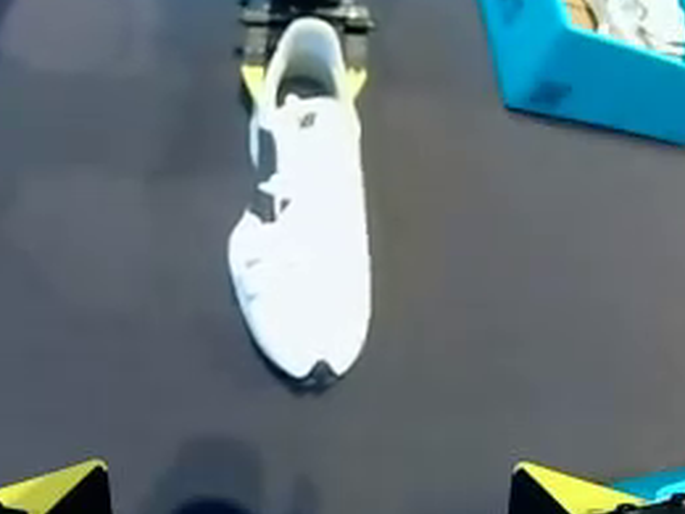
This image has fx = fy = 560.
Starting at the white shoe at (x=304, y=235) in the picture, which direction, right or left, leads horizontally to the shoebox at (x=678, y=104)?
Right.
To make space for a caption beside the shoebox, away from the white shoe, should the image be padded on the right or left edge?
Right.
